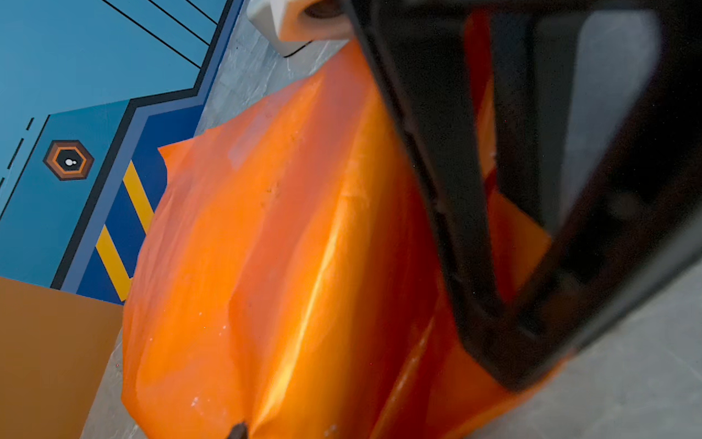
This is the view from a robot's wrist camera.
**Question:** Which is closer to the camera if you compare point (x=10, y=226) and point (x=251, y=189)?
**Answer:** Point (x=251, y=189)

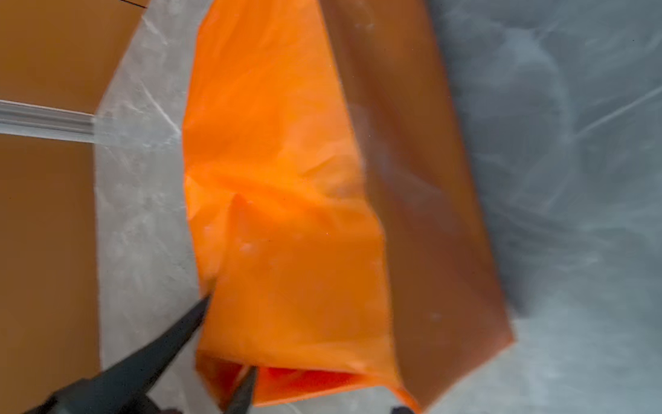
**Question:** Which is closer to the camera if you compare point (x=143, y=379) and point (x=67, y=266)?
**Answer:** Point (x=143, y=379)

